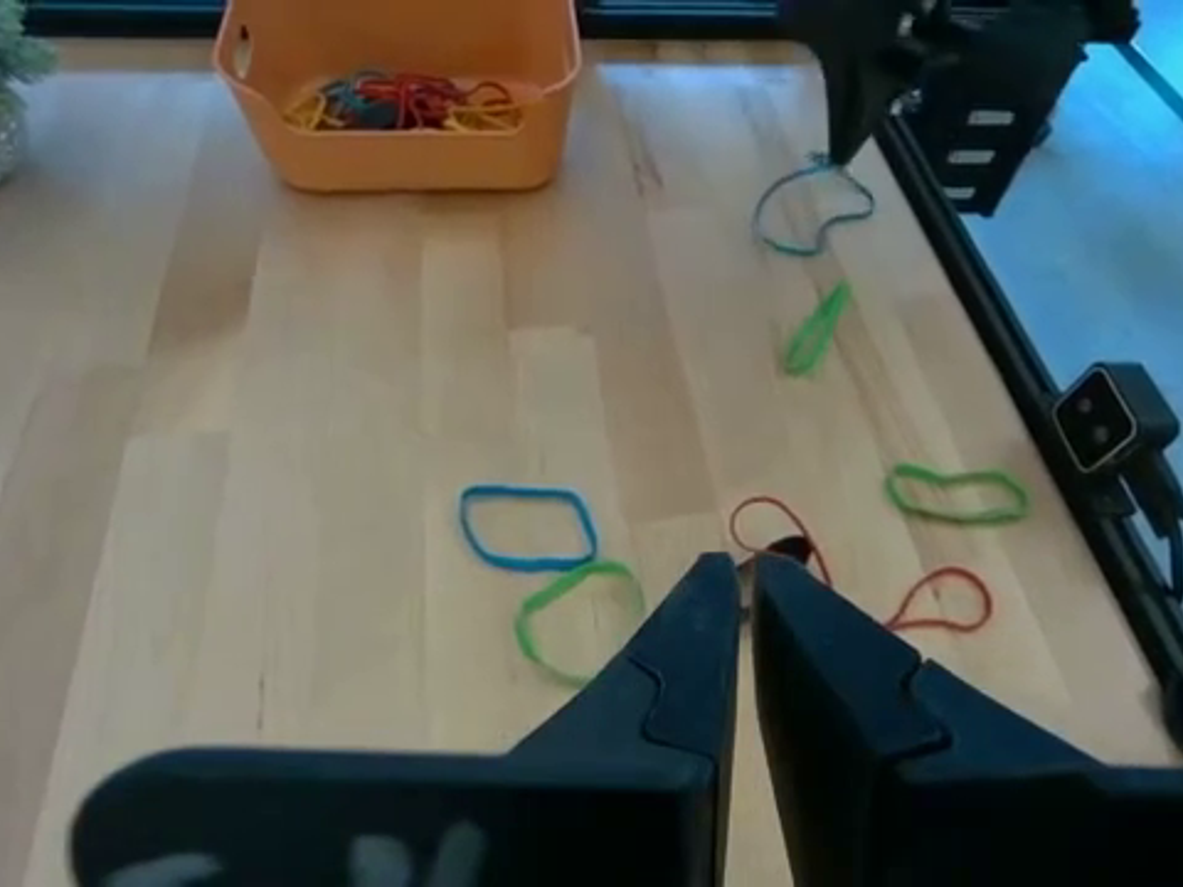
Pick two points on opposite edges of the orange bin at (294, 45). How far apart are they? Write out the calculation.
Physical span ~ 18.4 cm
Opposite edges: (235, 96), (570, 96)
Span in the image = 570 - 235 = 335 px
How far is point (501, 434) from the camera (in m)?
0.41
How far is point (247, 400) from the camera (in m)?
0.41
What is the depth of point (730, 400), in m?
0.44
